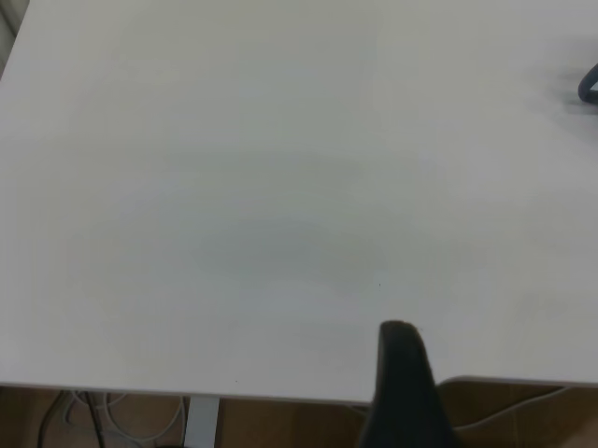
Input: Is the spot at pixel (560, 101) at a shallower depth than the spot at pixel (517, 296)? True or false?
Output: false
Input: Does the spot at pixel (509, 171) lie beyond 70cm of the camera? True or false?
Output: false
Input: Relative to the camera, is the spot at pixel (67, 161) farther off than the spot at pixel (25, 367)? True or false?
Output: true
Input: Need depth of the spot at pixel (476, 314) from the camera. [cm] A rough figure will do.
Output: 48cm
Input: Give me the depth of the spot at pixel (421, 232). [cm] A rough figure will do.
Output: 52cm
